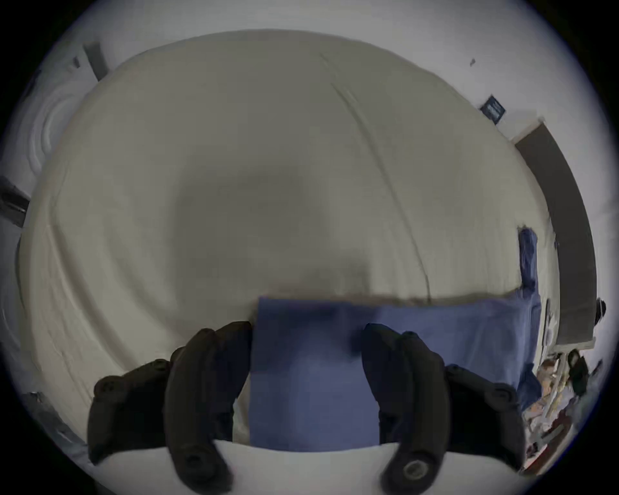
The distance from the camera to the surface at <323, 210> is 12.8 cm.
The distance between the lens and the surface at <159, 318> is 9.0 cm.
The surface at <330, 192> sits 13.3 cm from the camera.
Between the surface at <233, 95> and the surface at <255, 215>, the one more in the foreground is the surface at <255, 215>.
